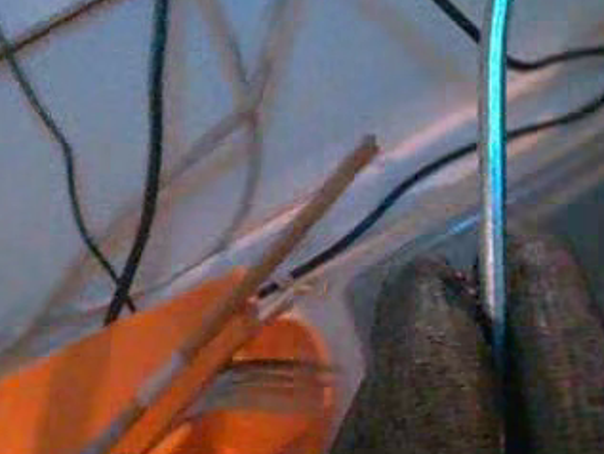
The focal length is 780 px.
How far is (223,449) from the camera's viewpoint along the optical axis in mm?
326

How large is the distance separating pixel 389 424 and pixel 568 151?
0.406 meters

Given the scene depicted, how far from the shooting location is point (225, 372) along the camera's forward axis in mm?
267

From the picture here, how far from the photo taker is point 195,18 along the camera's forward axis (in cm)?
45.8

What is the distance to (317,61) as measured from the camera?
471 mm

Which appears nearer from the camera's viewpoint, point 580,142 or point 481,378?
point 481,378

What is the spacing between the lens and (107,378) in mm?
387

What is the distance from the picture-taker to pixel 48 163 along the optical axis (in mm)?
469

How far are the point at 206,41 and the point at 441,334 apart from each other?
0.410 m

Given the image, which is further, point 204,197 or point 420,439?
point 204,197

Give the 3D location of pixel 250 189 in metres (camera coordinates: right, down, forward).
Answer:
(-0.031, -0.022, 0.495)

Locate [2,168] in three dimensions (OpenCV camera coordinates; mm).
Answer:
(-169, -32, 471)

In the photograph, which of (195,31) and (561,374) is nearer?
(561,374)

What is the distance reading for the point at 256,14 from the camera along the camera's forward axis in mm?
458

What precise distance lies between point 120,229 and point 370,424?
0.435 m

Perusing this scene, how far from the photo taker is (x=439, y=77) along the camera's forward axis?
0.481 metres

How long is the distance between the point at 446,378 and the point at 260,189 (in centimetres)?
43.1
